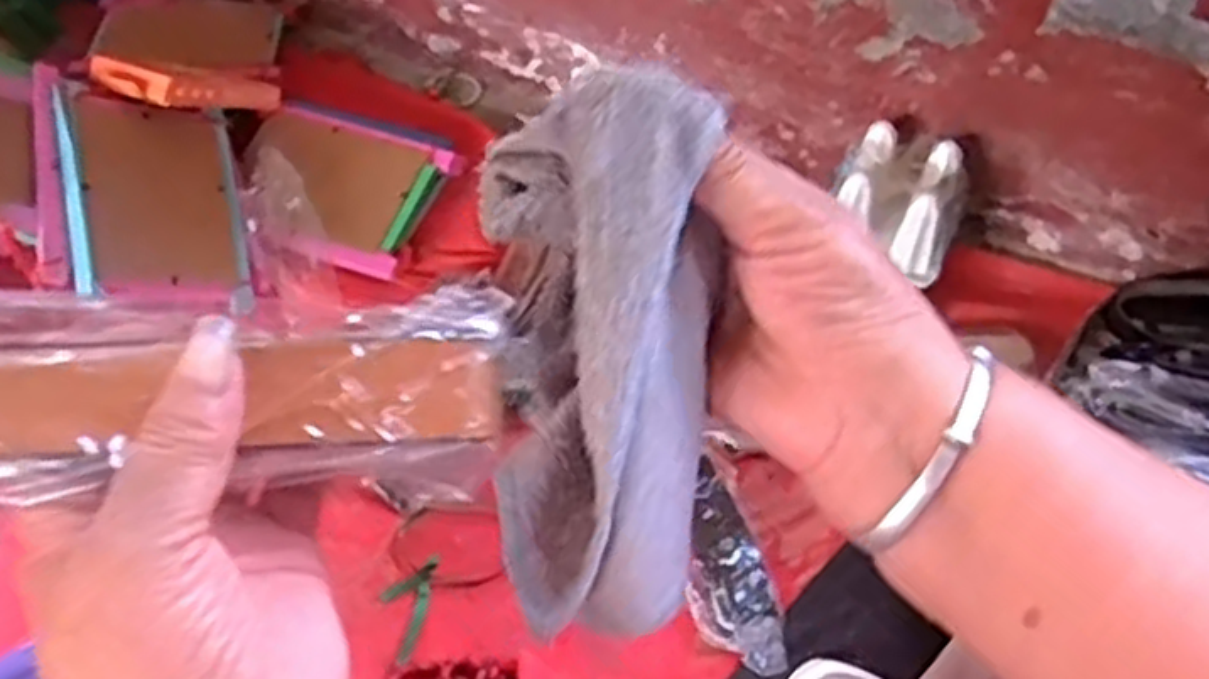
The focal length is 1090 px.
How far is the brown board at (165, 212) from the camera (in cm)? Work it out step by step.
Endpoints: (53, 86), (249, 310)
Real size ≈ 27.8 cm
Size in the image = √((249 − 53)² + (310 − 86)²) = 298 px
Depth = focal length × real size ÷ size in the image = 1090 × 27.8 ÷ 298 = 101.7 cm
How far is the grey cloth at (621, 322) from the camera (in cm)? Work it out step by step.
Endpoints: (603, 65), (603, 634)
Real size ≈ 16.3 cm
Size in the image = 634 − 65 = 569 px
Depth = focal length × real size ÷ size in the image = 1090 × 16.3 ÷ 569 = 31.2 cm
